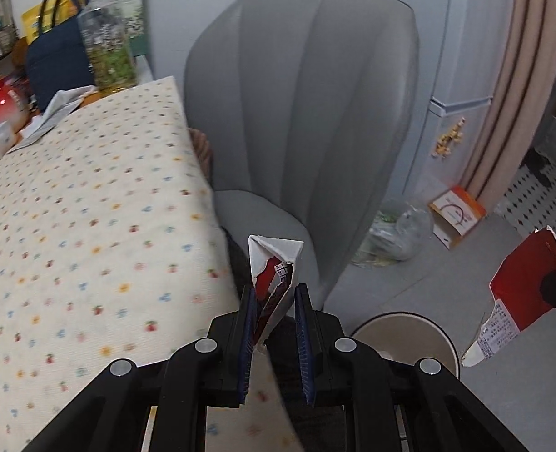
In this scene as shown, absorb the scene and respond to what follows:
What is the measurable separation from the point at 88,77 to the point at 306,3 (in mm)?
467

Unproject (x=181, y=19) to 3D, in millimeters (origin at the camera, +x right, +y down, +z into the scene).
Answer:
(-312, -673, 689)

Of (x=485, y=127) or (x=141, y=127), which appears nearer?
(x=141, y=127)

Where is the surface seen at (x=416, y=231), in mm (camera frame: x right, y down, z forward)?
(461, 21, 851)

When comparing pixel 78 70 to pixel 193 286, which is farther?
pixel 78 70

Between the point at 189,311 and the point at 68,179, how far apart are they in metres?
0.240

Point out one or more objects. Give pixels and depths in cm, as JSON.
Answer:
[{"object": "grey chair", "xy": [305, 113], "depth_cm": 47.2}, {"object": "round trash bin", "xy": [446, 340], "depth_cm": 43.2}, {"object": "table", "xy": [45, 227], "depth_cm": 21.0}]

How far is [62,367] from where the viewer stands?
0.128 m

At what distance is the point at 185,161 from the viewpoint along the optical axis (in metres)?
0.275

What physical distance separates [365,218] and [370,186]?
0.185 feet

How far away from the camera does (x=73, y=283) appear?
0.172 m

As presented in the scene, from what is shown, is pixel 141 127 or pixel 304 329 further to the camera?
pixel 141 127

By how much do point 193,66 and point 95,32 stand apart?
23.1 cm

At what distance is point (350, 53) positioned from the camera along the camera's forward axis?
1.169 ft

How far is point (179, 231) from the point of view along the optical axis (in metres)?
0.205

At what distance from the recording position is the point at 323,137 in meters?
0.456

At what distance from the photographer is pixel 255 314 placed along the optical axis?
10.7 cm

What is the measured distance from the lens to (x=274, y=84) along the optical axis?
0.488m
